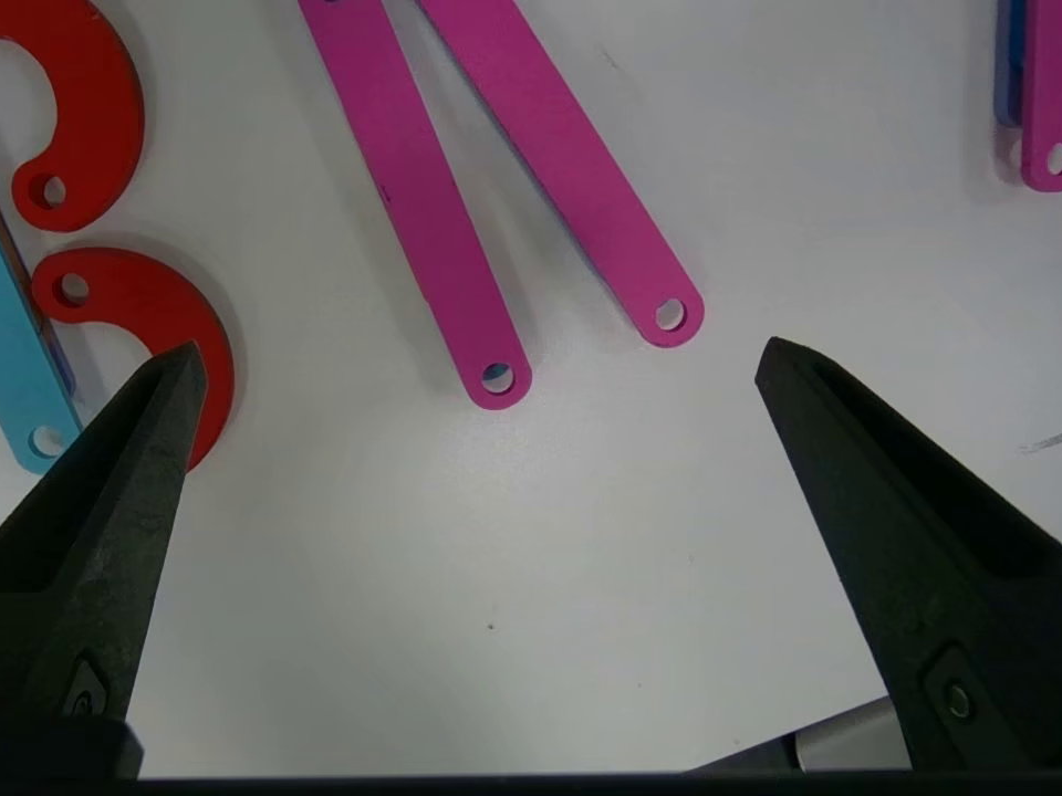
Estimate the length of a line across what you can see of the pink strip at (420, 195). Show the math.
Physical size ≈ 2.0 cm
Edge pixels: (387, 210), (453, 182)
Size in the image = √((453 - 387)² + (210 - 182)²) = 72 px
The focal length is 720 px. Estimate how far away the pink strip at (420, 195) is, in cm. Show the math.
Distance = focal length · physical size / size in the image = 720 · 2.0 / 72 = 20.0 cm
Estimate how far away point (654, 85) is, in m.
0.201
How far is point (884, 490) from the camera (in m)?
0.087
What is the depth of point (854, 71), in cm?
20.4
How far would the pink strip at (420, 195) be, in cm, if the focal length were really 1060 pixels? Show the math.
Distance = focal length · physical size / size in the image = 1060 · 2.0 / 72 = 29.4 cm
